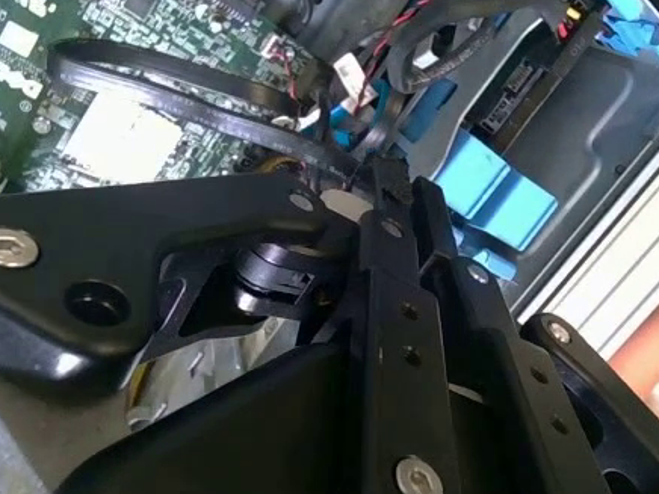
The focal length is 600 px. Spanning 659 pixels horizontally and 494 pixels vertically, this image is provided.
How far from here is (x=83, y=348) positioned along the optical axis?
0.066 m

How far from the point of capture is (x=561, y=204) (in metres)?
0.252

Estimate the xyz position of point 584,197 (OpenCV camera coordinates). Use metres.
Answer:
(0.107, -0.021, 0.244)

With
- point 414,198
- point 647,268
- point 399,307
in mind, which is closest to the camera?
point 399,307

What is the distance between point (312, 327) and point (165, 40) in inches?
9.05

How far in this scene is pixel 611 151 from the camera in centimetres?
24.4

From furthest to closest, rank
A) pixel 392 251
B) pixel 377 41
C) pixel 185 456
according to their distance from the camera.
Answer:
1. pixel 377 41
2. pixel 392 251
3. pixel 185 456

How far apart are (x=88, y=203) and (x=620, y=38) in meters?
0.227

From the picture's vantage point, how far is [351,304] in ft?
0.317

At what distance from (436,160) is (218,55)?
146 mm

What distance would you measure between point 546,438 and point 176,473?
4.6cm

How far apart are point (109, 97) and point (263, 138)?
0.173 metres

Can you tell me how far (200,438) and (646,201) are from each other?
18.27 inches

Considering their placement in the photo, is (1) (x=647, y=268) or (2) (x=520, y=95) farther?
(1) (x=647, y=268)

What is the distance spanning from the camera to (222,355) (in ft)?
0.962

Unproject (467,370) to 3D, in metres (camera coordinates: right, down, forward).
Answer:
(0.023, 0.021, 0.100)

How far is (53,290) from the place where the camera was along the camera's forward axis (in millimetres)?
70

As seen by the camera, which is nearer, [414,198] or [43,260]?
[43,260]

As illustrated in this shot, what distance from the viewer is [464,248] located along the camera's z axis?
0.236 m

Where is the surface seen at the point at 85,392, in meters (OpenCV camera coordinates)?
(-0.027, 0.016, 0.069)

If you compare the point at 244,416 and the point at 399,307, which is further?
the point at 399,307

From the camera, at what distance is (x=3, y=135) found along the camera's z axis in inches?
11.84

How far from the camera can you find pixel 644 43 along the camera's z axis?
0.220 meters
